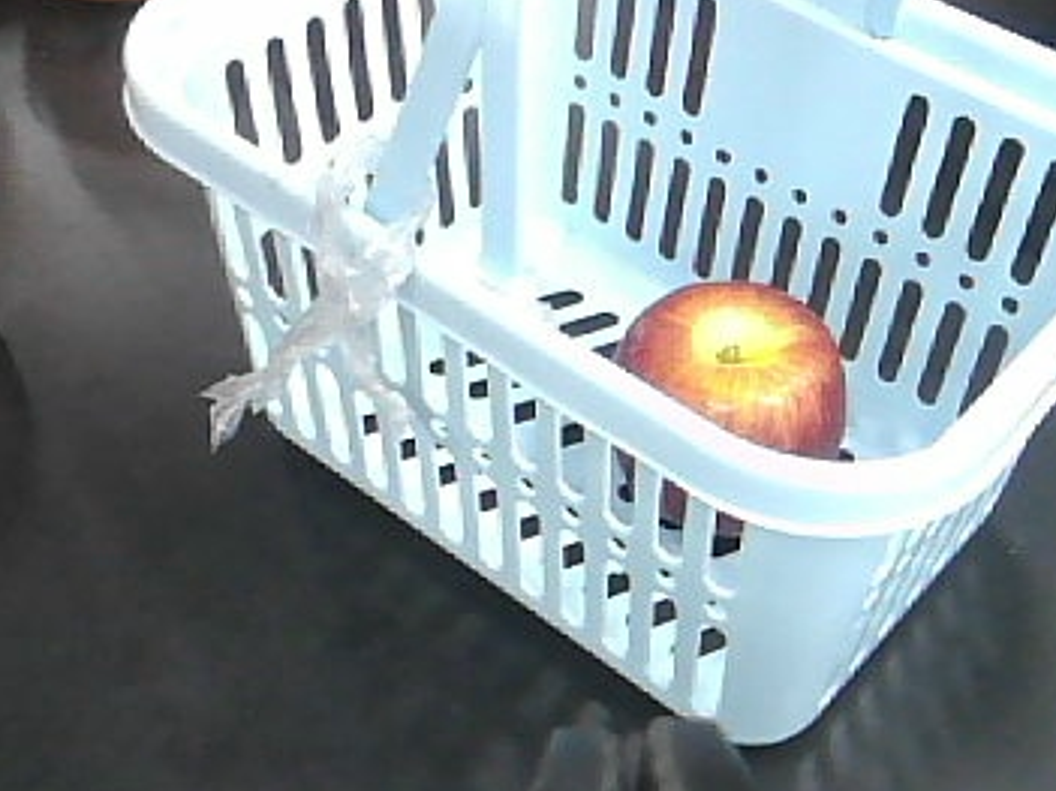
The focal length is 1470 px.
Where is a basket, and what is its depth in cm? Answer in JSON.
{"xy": [630, 94], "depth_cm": 51.7}
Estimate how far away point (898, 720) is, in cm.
45.0
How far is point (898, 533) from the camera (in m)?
0.364
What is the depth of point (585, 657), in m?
0.457
